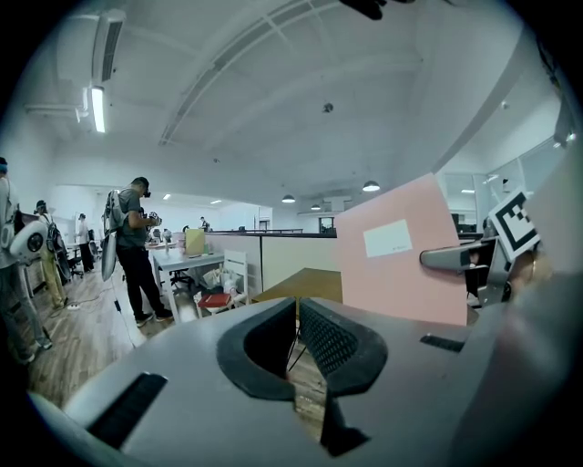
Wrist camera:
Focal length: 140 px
Input: which is nearer, point [414, 239] or point [366, 140]
Output: point [414, 239]
Input: Tell me how far into the scene point [342, 166] sits, measured from the camera. (Unit: m) Roughly is fine. Digits only.
Output: 4.5
Input: Depth reading at point [404, 175]? (Unit: m) Roughly is fine. Digits only.
Output: 3.3
Input: In terms of distance from the camera, does point [349, 114] exceed point [407, 178]? (Y/N)
Output: N.
